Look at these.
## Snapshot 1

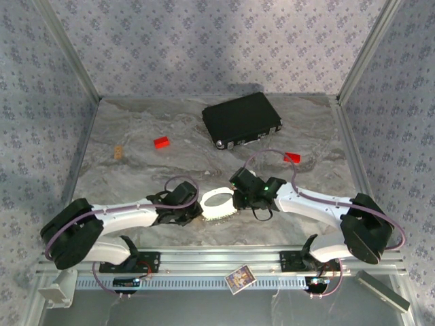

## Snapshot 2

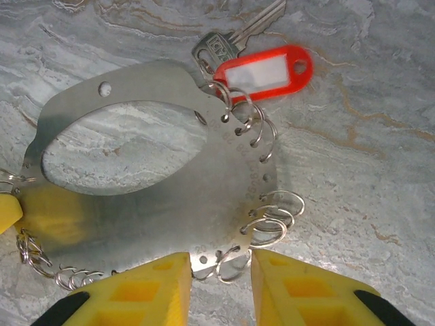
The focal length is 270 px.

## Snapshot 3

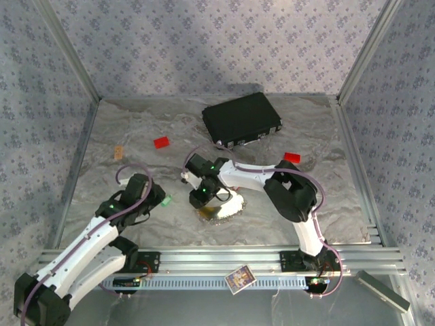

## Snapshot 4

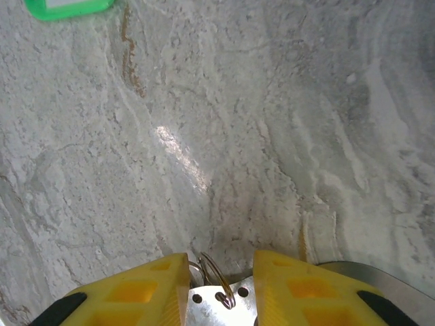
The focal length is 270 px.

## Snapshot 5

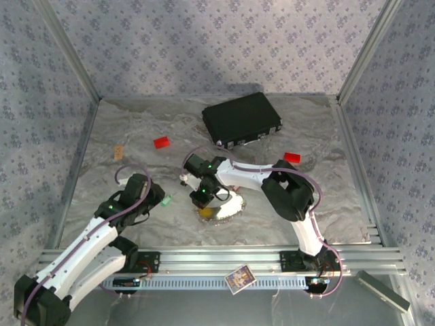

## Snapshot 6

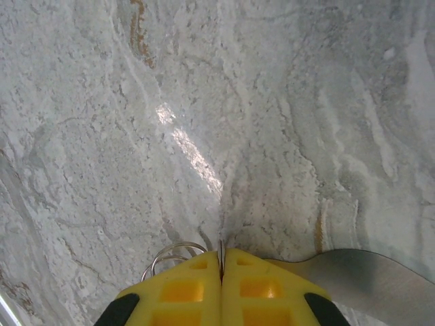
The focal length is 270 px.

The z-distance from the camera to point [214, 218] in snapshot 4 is 103 millimetres.
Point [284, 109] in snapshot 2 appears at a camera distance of 133 millimetres.
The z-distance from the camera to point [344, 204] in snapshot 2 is 131 millimetres.
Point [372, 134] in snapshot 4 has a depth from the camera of 81 millimetres.
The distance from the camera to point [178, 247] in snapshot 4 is 111 millimetres.
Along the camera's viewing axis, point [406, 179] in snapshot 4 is 80 millimetres out.
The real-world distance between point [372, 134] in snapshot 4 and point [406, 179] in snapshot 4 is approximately 17 millimetres.
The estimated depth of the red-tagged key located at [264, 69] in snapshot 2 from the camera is 133 millimetres.
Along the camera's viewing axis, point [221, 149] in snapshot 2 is 143 millimetres out.
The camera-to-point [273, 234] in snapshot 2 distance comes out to 141 millimetres.
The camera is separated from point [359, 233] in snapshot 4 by 87 millimetres.
